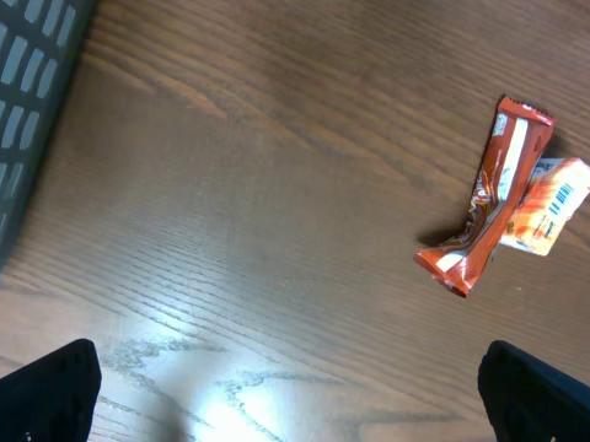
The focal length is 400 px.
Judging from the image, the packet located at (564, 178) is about 76 mm long.
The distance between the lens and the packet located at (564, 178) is 296 mm.
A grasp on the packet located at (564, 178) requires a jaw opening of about 36 mm.
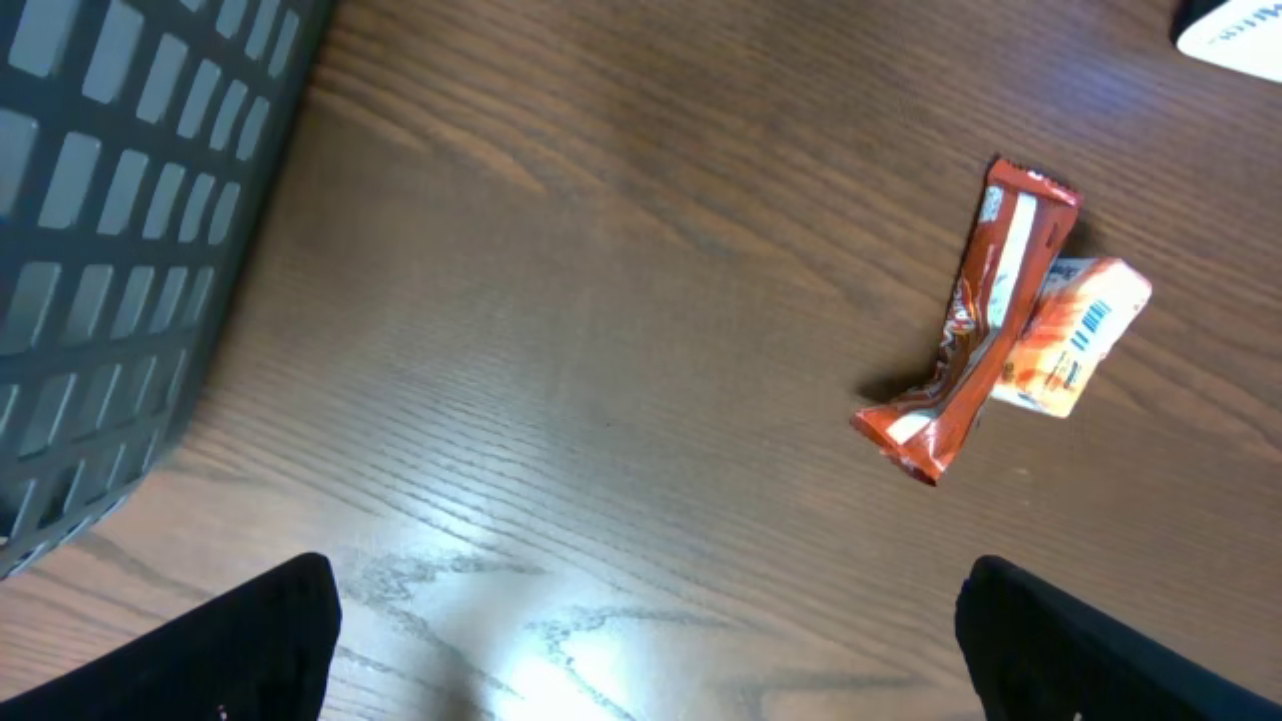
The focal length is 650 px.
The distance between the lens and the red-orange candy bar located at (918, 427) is 312 mm.
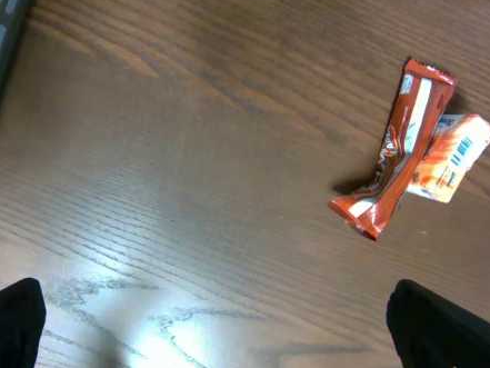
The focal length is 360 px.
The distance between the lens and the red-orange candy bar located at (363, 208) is 313 mm.
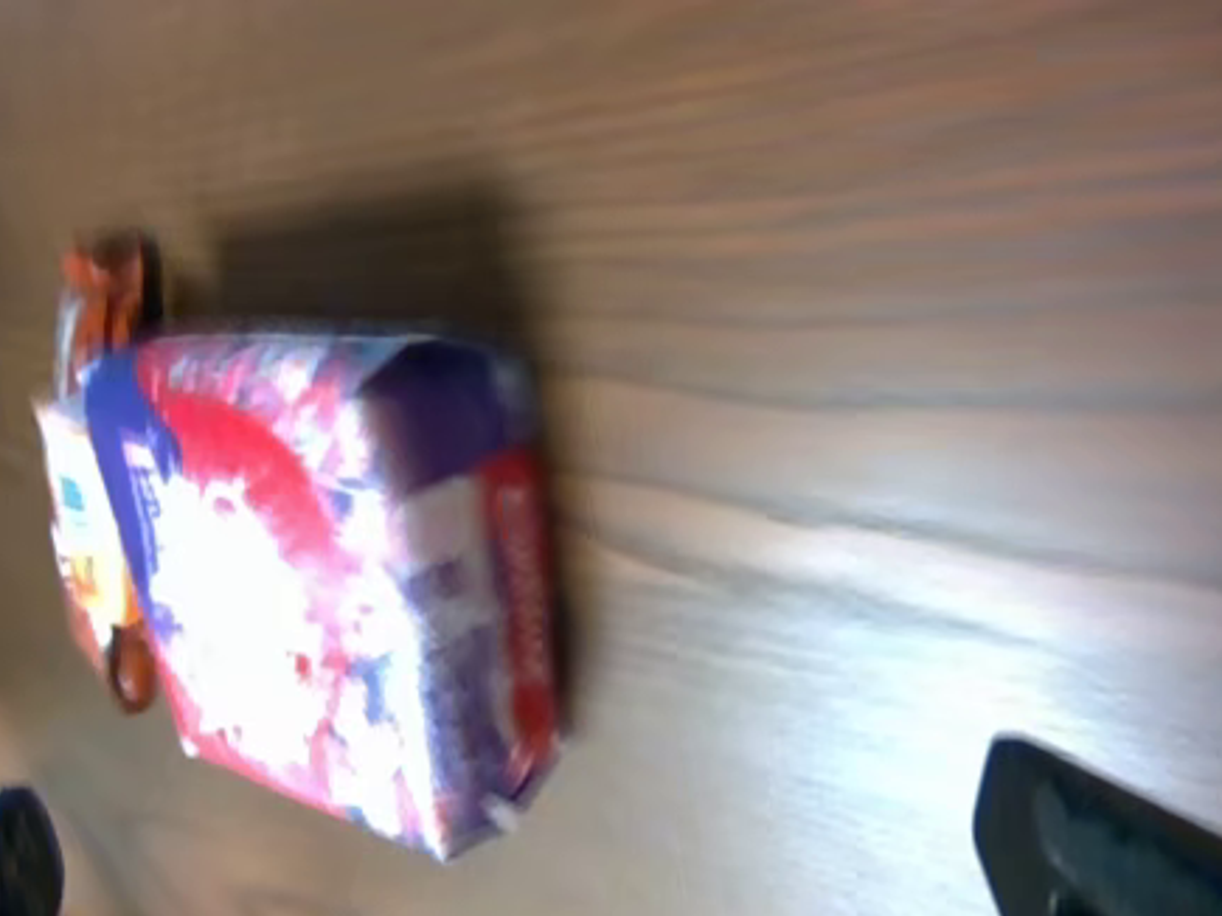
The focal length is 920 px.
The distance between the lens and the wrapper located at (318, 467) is 192 mm.
